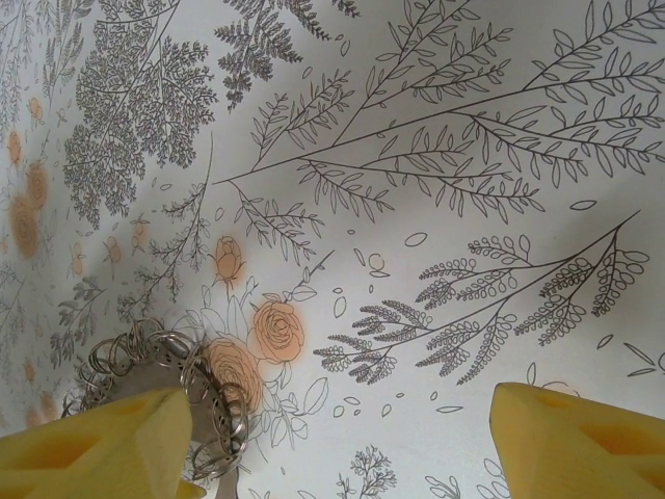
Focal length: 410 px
Q1. Depth of the point at (566,70) from the viewer? Tell me briefly.
A1. 10.3 cm or so.

Q2. How much further away from here is the point at (256,426) than the point at (434,347)? Tell me briefly.
A2. That's about 5.2 cm.

Q3. In this picture, how far from the camera is the point at (224,87)? Tell me briefly.
A3. 16.7 cm, roughly.

Q4. From this vantage point, how far off is the point at (617,37)? Tell me briefly.
A4. 9.6 cm.

Q5. Does the point at (323,240) sit beyond the 6.6 cm mark from the camera?
A5. yes

